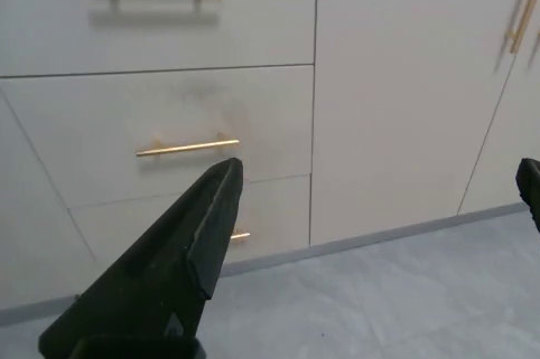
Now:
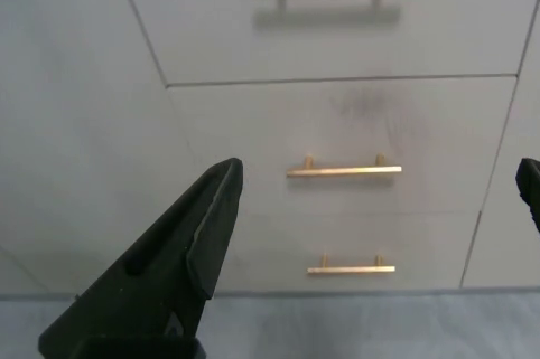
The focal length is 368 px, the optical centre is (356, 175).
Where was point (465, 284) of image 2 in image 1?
[313, 241]
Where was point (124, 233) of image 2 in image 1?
out of view
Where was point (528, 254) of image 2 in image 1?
[356, 208]
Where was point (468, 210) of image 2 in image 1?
[302, 175]
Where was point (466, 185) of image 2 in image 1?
[295, 152]
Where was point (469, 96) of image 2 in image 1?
[282, 80]
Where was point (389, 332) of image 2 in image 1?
[256, 299]
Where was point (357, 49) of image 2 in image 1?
[186, 44]
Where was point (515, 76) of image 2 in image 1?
[312, 65]
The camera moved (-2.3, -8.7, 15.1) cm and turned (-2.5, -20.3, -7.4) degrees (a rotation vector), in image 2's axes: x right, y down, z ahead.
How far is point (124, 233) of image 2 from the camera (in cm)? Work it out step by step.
Match in image 1: out of view, so can't triangulate
Depth by eye ≈ 63.8 cm
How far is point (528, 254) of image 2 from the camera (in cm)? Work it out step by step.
Match in image 1: (356, 208)
Lens distortion: small
With the camera's turn undone = (356, 208) rotated by (2.5, 20.3, 7.4) degrees = (488, 202)
Disparity in y = 202 - 254 = -52 px
Pixels from centre = 202 - 175 = 27 px
Depth = (focal length · move down - pixels from centre · move ahead) / disparity = (368 · (-8.7) - 27 · 15.1) / (-52) = (-3201.6 - 407.7) / (-52) = -3609.3 / (-52) = 69.4 cm
